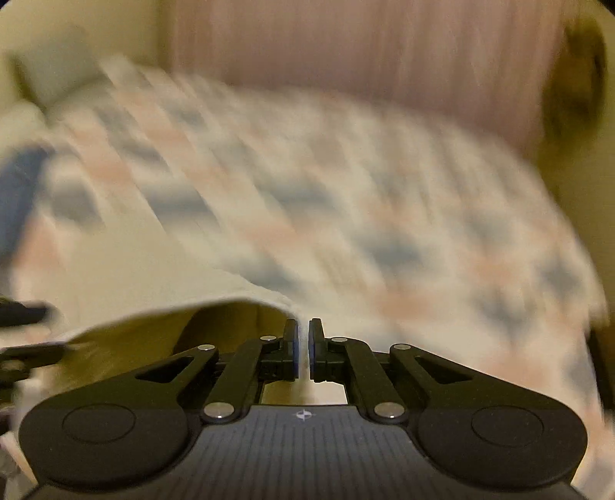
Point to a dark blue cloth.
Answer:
(19, 185)

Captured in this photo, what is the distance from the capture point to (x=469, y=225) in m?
0.644

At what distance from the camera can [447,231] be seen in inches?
24.19

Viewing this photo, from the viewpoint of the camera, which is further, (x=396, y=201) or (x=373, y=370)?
(x=396, y=201)

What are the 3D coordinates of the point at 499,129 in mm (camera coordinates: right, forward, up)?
(1334, 1488, 907)

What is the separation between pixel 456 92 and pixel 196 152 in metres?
1.610

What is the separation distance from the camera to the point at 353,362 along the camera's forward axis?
0.275 feet

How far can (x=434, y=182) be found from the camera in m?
0.769

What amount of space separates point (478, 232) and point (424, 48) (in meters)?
1.373

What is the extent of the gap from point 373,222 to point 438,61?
1468 millimetres

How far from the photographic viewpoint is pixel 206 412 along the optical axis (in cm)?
5.5

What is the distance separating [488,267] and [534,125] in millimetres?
1795

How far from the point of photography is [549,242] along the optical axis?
562 mm

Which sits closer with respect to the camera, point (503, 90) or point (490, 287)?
point (490, 287)

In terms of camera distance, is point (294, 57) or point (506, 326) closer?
point (506, 326)

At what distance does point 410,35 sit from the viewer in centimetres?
121.2

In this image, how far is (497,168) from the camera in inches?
37.47

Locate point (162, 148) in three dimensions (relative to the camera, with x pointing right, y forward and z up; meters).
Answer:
(-0.411, 0.709, 0.324)
